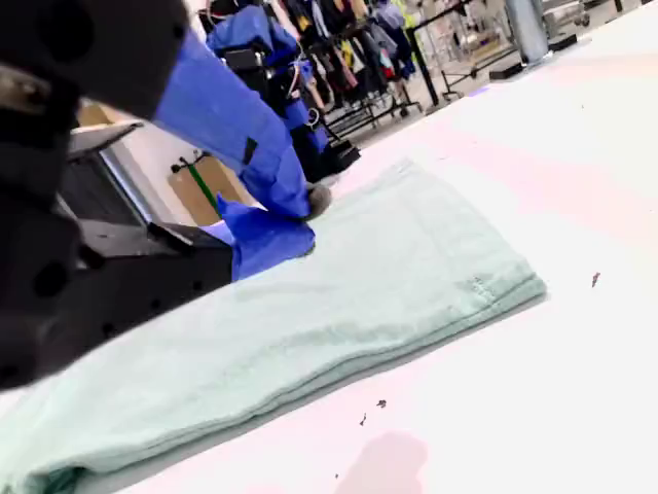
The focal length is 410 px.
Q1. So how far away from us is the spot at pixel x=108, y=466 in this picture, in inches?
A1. 11.8 in

